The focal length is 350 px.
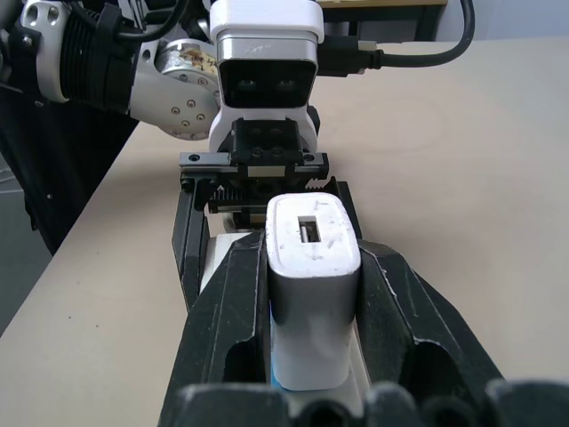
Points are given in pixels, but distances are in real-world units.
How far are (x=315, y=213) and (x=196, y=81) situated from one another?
171mm

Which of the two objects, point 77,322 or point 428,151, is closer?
point 77,322

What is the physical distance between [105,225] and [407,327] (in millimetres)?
227

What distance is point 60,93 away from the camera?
0.218 meters

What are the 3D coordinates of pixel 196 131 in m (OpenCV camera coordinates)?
(-0.059, -0.057, 0.248)

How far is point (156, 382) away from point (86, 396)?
2.8cm

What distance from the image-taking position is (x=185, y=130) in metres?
0.247

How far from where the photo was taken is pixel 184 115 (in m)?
0.237

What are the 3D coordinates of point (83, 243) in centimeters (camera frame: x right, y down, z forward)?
(-12.7, 2.0, 22.5)

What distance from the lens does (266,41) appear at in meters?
0.143

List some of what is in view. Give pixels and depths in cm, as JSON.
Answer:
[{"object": "white charger", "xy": [312, 294], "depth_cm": 8.2}]

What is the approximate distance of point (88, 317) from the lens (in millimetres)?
177

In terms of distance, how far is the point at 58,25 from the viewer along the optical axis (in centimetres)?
20.0

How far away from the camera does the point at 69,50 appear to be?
206mm

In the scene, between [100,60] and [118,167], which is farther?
[118,167]

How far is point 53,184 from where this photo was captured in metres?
0.766

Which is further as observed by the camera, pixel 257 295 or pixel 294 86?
pixel 294 86

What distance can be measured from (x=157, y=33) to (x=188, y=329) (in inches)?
7.61
